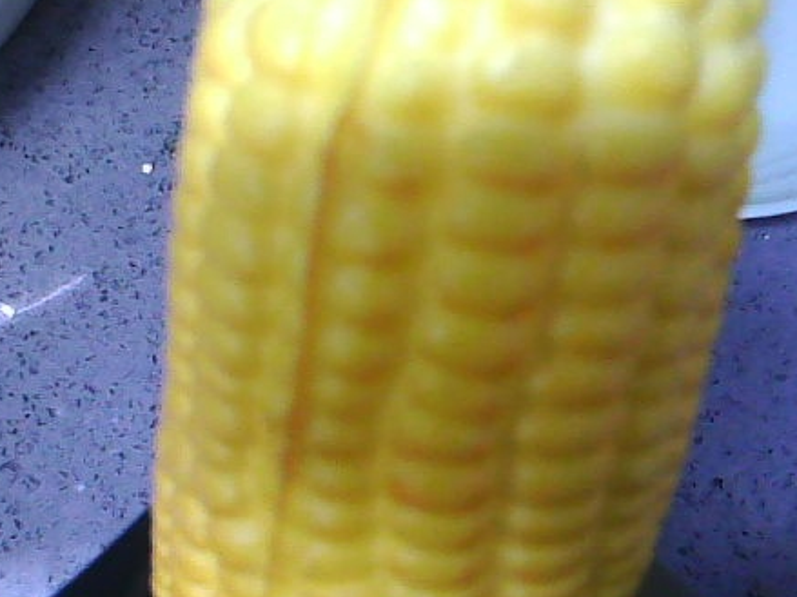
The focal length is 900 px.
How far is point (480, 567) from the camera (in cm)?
7.6
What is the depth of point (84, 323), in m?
0.24
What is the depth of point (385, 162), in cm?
6.3
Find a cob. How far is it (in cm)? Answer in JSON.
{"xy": [471, 135], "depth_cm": 6.2}
